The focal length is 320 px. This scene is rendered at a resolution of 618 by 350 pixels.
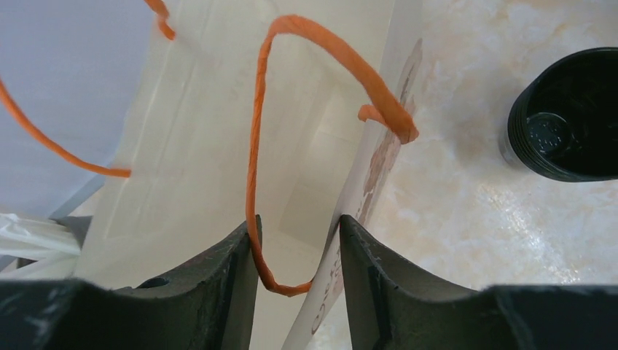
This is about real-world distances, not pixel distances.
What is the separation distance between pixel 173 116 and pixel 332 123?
0.763ft

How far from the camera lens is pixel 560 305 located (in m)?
0.033

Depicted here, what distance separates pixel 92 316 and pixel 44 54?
40.4 centimetres

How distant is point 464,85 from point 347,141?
0.146 metres

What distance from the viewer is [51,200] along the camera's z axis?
0.525 meters

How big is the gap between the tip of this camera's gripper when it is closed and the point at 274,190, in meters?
0.221

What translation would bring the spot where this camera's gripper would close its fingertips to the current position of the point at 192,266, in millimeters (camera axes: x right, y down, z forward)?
(-28, 4, -63)

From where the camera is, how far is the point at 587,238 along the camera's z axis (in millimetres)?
312

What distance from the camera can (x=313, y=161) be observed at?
390 millimetres

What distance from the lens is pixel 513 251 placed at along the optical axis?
0.331 m

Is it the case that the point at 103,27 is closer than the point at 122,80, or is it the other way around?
the point at 103,27

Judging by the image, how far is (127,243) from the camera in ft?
0.590

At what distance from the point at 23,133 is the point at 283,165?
1.120 ft

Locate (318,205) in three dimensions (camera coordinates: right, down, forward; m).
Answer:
(0.011, 0.034, 0.387)

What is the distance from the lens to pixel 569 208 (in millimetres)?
318

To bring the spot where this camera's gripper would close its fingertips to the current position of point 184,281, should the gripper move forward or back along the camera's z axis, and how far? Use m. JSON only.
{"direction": "back", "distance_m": 0.075}

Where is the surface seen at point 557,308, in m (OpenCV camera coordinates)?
(0.026, 0.014, 0.032)

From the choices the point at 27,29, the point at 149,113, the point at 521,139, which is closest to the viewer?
the point at 149,113

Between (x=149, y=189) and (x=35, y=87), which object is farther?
(x=35, y=87)

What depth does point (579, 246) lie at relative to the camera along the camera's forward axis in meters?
0.314

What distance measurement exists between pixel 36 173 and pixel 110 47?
25.5cm

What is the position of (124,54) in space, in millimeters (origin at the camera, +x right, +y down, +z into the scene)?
(-218, -145, 369)

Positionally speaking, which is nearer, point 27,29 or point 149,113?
point 149,113

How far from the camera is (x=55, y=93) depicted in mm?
366

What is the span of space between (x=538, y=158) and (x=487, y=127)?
13.1cm

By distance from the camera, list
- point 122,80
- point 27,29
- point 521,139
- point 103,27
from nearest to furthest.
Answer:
point 521,139, point 27,29, point 103,27, point 122,80

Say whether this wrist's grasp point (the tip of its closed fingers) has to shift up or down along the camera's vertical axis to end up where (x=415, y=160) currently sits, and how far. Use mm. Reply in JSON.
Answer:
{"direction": "up", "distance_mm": 40}
